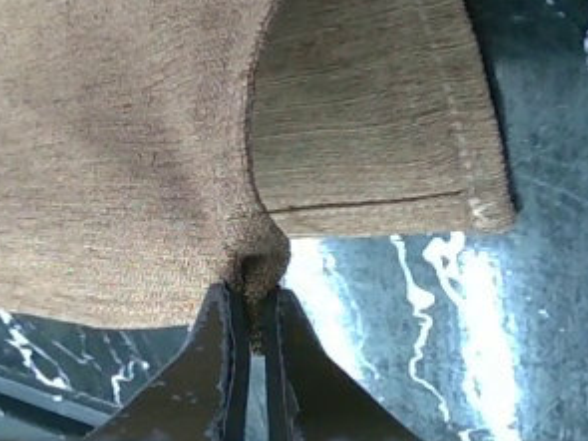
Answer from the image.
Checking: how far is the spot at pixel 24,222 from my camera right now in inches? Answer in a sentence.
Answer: The range from the camera to the spot at pixel 24,222 is 10.2 inches.
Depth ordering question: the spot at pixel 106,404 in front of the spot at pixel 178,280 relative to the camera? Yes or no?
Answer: No.
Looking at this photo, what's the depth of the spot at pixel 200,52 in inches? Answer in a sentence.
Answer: The camera sees the spot at pixel 200,52 at a depth of 7.3 inches.
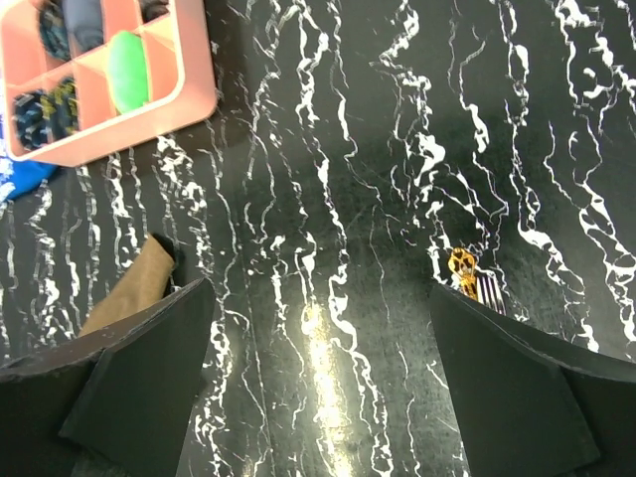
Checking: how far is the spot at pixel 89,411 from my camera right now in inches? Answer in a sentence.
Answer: The range from the camera to the spot at pixel 89,411 is 2.9 inches.
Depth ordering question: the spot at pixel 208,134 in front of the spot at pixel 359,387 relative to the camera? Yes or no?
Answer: No.
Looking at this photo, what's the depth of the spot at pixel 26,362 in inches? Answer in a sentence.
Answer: The camera sees the spot at pixel 26,362 at a depth of 3.0 inches.
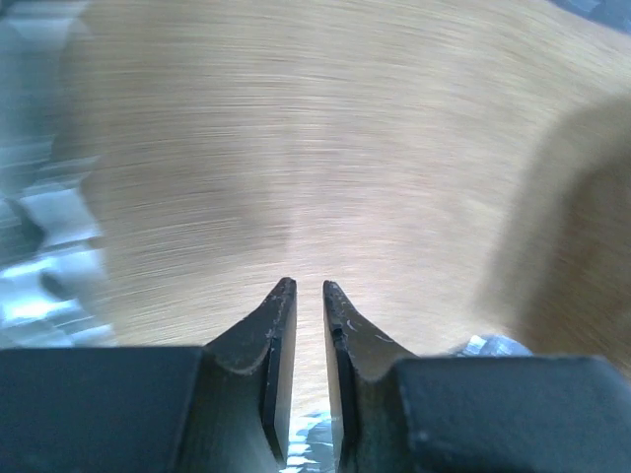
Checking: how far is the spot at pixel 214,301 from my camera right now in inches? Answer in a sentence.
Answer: The range from the camera to the spot at pixel 214,301 is 6.6 inches.
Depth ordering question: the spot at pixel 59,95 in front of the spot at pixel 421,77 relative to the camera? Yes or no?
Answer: Yes.
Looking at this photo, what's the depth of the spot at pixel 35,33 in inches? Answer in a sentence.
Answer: The camera sees the spot at pixel 35,33 at a depth of 3.9 inches.
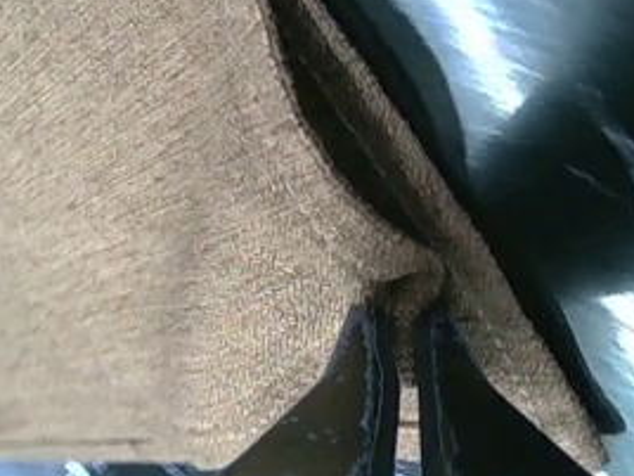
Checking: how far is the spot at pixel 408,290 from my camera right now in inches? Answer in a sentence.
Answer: The range from the camera to the spot at pixel 408,290 is 5.4 inches.
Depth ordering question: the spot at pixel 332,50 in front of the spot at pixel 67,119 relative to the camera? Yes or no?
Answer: Yes.
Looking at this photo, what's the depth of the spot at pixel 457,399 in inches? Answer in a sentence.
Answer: The camera sees the spot at pixel 457,399 at a depth of 3.9 inches.
